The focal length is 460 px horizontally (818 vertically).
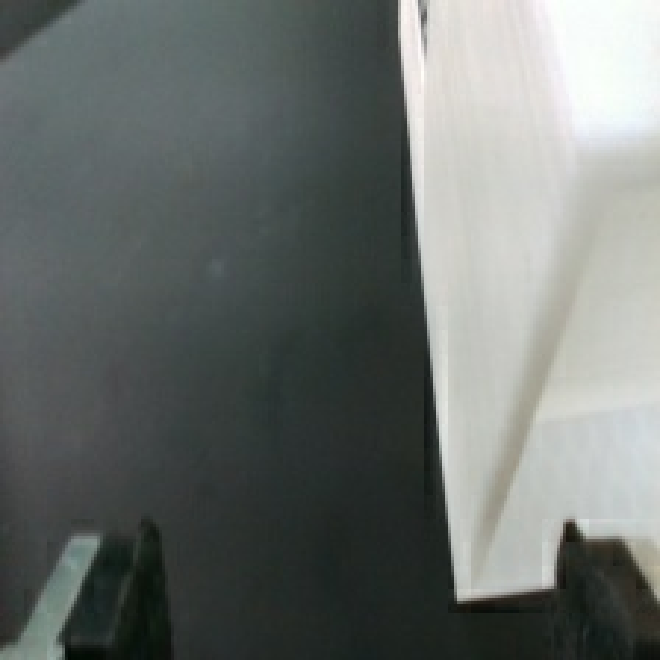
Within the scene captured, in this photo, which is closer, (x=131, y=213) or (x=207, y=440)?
(x=207, y=440)

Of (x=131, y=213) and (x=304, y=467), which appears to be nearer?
(x=304, y=467)

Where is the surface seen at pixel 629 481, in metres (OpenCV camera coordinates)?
(0.079, 0.024, 0.125)

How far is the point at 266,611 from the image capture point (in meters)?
0.127

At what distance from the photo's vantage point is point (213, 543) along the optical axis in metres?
0.134

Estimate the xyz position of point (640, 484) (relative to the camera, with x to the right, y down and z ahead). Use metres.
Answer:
(0.082, 0.024, 0.125)

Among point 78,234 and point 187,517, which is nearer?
point 187,517

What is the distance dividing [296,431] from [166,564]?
4.3 cm

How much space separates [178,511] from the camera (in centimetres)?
13.9

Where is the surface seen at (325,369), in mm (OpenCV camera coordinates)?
(-3, 8, 146)

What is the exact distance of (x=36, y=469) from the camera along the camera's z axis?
148 millimetres

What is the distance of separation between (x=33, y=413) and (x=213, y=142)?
0.081 meters

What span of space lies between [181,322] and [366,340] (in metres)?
0.063

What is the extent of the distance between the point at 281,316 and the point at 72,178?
0.312 feet

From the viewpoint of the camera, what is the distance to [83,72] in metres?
0.200

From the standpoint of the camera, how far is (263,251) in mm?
162

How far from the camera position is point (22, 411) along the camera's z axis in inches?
6.10

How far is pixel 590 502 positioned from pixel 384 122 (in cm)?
9.8

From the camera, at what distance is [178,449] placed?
14.4 cm

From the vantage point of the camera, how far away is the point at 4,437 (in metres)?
0.153
